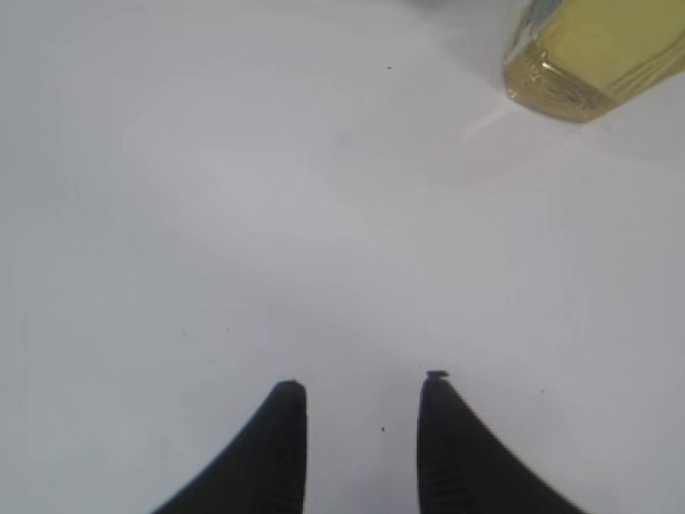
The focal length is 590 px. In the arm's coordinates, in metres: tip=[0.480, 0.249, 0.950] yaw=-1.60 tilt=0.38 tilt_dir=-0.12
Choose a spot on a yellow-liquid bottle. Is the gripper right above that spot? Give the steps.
Yellow-liquid bottle: at (582, 56)
Spot straight below the gripper: (345, 332)
Error right in the image ~ 0.101 m
Error up in the image ~ 0.125 m
Image right, in the arm's axes = (cos(yaw), sin(yaw)) = (cos(-1.60), sin(-1.60)) = (-0.029, -1.000)
Image up, in the arm's axes = (-sin(yaw), cos(yaw)) = (1.000, -0.029)
Move = error right * image right + error up * image up = 0.101 * (-0.029, -1.000) + 0.125 * (1.000, -0.029) = (0.122, -0.105) m
Goal = tip + move = (0.480, 0.249) + (0.122, -0.105) = (0.602, 0.144) m
Length of the move = sqrt(0.122**2 + (-0.105)**2) = 0.161 m
Lined up (within 0.02 m)? 0.161 >= 0.02, so no
